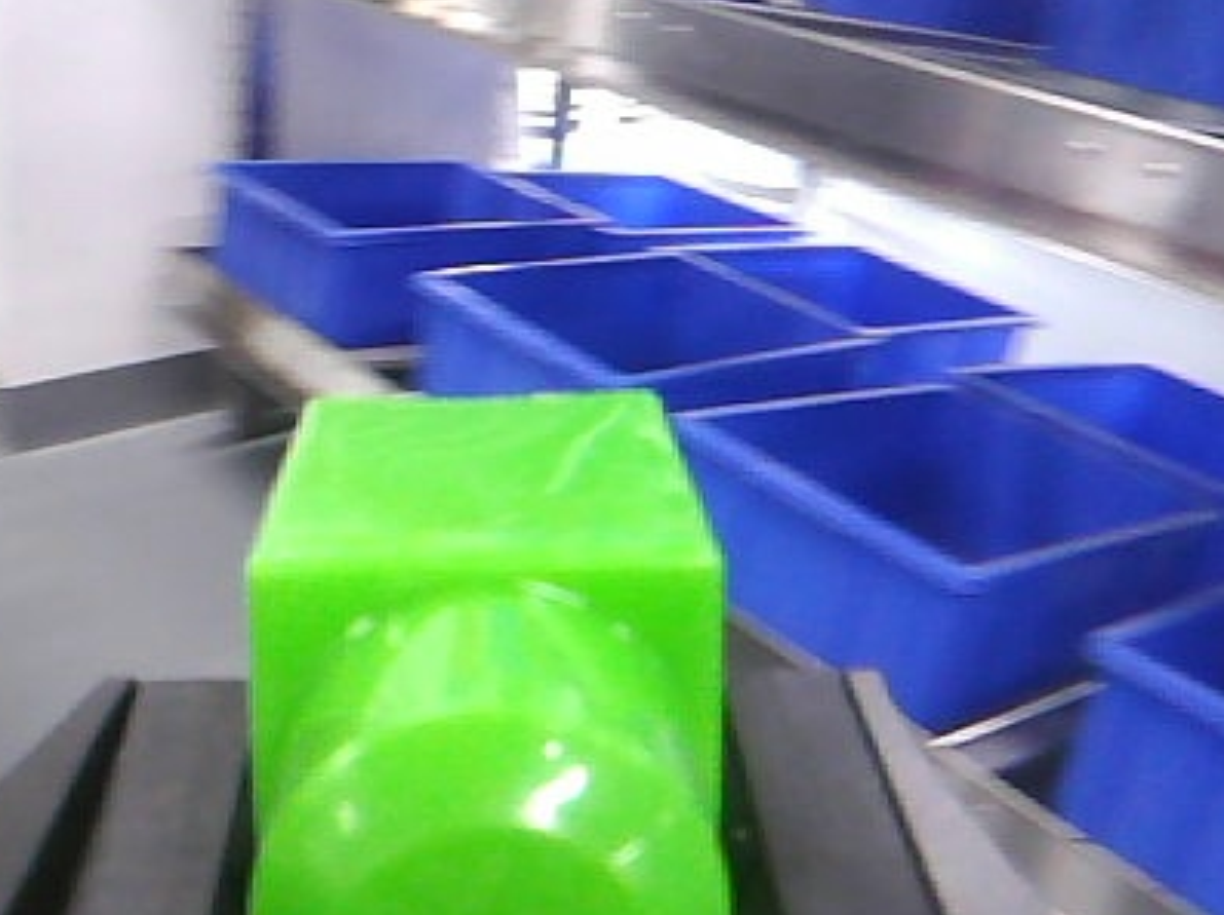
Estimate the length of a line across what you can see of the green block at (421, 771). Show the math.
Physical size ≈ 2.9 cm
Edges: (252, 773), (724, 769)
Size in pixels = √((724 − 252)² + (773 − 769)²) = 472 px
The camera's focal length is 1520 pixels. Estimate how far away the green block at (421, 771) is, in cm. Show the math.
Depth = focal length × physical size / size in pixels = 1520 × 2.9 / 472 = 9.3 cm
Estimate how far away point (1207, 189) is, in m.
1.046
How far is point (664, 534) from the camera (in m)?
0.098
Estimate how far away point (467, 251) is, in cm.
204.3
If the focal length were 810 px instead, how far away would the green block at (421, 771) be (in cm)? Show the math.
Depth = focal length × physical size / size in pixels = 810 × 2.9 / 472 = 5.0 cm
